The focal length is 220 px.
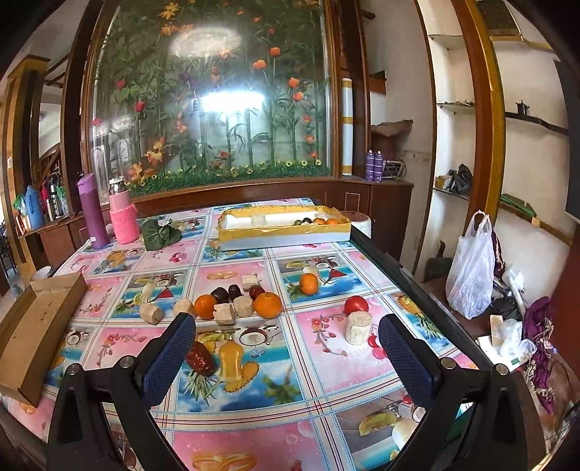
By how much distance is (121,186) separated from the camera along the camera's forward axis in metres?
0.462

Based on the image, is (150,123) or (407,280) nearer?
(407,280)

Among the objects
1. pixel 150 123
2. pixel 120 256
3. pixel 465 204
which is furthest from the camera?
pixel 150 123

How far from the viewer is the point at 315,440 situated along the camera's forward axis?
0.130m

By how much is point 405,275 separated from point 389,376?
206 mm

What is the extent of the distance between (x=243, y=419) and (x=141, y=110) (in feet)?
5.454

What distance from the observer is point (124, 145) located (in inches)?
43.04

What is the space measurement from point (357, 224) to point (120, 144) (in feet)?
5.504

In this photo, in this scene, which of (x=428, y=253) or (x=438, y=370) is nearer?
(x=438, y=370)

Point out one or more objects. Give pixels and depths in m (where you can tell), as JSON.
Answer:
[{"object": "yellow-rimmed box", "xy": [285, 226]}, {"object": "pink bottle", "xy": [123, 217], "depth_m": 0.481}, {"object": "red tomato", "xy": [356, 305], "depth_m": 0.265}, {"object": "red date", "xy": [200, 358], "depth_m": 0.194}, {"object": "white plastic bag", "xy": [471, 268], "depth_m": 0.708}, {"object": "patterned table", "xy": [319, 380], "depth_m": 0.190}]

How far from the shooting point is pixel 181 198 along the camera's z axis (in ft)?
4.198

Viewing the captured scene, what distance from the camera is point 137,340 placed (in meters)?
0.228

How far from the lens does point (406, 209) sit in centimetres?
153.8

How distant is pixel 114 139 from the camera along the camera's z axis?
105.1 cm

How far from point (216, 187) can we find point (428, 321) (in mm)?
1338

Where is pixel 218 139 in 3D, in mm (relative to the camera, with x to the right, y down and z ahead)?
(-446, -727, 1286)

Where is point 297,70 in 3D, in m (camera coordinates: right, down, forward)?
(0.077, -1.241, 1.164)

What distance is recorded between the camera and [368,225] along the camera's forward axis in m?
1.313
